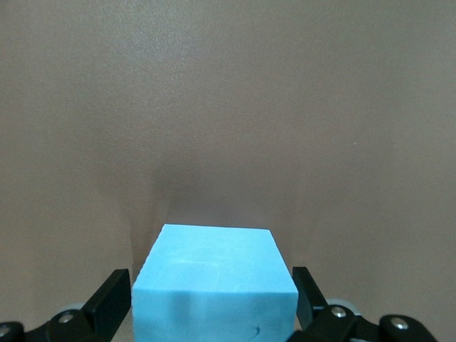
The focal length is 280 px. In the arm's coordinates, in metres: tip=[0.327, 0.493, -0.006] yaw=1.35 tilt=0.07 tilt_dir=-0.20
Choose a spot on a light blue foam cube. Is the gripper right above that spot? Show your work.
Light blue foam cube: pixel (214, 286)
Going straight down, the gripper lands at: (211, 272)
Error right in the image ≈ 0.005 m
Error up in the image ≈ 0.029 m (measured parallel to the ground, though from here the point appears below the landing spot)
Image right, in the arm's axes = (cos(yaw), sin(yaw)) = (cos(1.35), sin(1.35)) = (0.219, 0.976)
Image up, in the arm's axes = (-sin(yaw), cos(yaw)) = (-0.976, 0.219)
Move = error right × image right + error up × image up = 0.005 × (0.219, 0.976) + 0.029 × (-0.976, 0.219) = (-0.027, 0.011) m
Target = tip + move = (0.327, 0.493) + (-0.027, 0.011) = (0.300, 0.504) m
Length of the move = √((-0.027)² + 0.011²) = 0.029 m
Lined up (within 0.02 m)? 0.029 ≥ 0.02, so no
